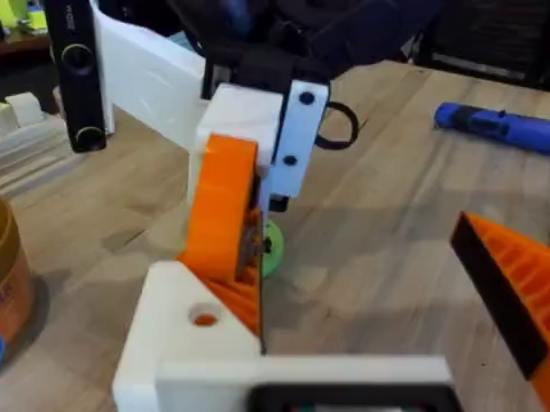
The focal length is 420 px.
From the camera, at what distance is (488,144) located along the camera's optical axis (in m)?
0.631

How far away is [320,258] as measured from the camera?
416mm

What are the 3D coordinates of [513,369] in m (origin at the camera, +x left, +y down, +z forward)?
(-0.185, 0.126, 0.329)

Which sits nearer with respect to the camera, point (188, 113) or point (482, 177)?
point (188, 113)

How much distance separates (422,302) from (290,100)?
0.829ft

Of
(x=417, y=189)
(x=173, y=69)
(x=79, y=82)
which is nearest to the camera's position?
(x=173, y=69)

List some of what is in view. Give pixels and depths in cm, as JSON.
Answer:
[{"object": "white holder", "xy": [195, 332], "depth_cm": 9.9}]

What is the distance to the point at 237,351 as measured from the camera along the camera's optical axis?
9.3cm

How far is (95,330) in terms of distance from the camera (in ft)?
1.095

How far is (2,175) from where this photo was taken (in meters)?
0.469

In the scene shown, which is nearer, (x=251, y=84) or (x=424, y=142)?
(x=251, y=84)

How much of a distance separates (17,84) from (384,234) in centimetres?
296.0

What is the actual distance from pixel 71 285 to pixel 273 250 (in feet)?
0.611

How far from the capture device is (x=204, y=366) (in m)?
0.086

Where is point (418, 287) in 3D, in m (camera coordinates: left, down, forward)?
(-0.133, 0.076, 0.392)

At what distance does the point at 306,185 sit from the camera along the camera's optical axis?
51.9 centimetres

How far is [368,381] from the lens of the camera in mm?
79

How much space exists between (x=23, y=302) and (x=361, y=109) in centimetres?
58.0
